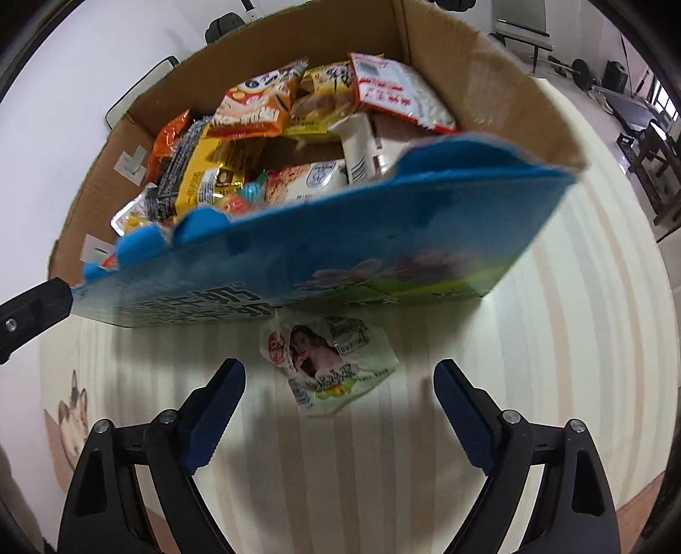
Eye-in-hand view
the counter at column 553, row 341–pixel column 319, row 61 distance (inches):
13.5
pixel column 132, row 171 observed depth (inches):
9.0
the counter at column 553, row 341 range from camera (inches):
5.2
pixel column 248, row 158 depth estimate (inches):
8.6
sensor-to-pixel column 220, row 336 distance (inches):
7.4
